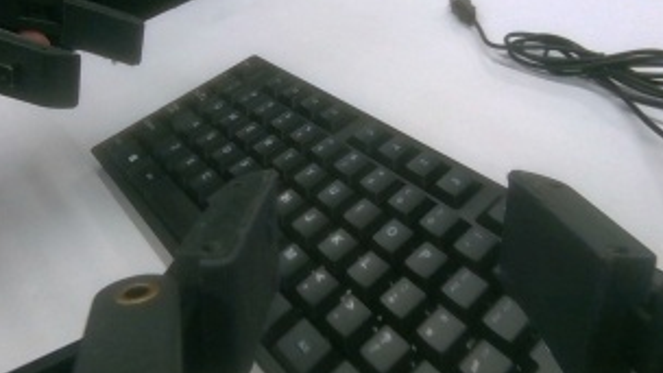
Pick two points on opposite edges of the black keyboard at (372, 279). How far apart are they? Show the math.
Actual size ~ 12.6 cm
Edge pixels: (262, 368), (494, 183)
Size in the image = sqrt((494 - 262)**2 + (368 - 183)**2) = 297 px
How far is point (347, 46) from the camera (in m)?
0.37
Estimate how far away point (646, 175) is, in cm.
23.4
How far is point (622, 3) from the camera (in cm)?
35.9
